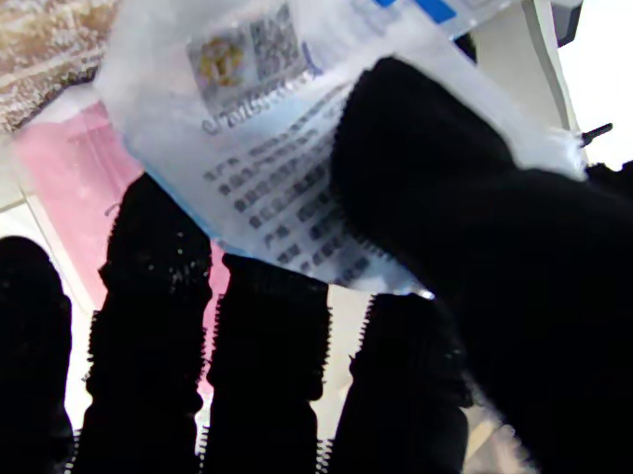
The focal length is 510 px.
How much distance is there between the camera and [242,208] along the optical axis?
0.085 m

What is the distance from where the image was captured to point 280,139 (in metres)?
0.085

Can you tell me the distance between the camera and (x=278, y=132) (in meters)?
0.085

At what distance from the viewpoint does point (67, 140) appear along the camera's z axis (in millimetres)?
141

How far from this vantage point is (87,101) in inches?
5.37

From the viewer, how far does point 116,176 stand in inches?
5.53

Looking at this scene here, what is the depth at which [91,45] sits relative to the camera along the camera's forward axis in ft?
0.372
